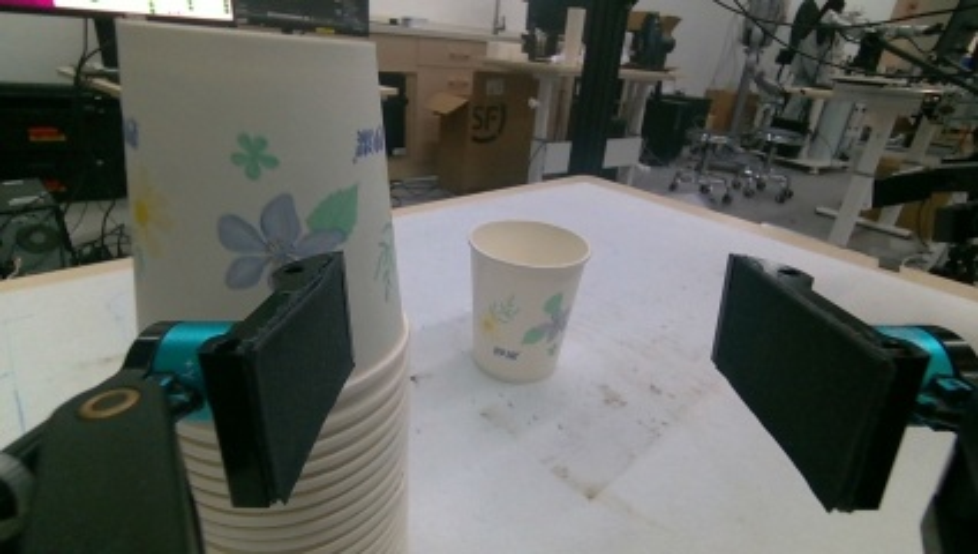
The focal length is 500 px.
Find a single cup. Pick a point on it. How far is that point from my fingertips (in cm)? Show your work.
Where the fingertips would meet: pixel (531, 309), depth ≈ 11.4 cm
Single cup: pixel (529, 298), depth ≈ 26.6 cm
Forward = object depth − fingertip depth = 26.6 − 11.4 = 15.2 cm
Right of the fingertips ≈ 1.2 cm
Down from the fingertips ≈ 0.4 cm
Total distance = √(forward² + right² + down²) = √(15.2² + 1.2² + 0.4²) = 15.3 cm
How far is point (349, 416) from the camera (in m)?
0.127
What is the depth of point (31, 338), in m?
0.301
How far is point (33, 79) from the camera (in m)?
2.151
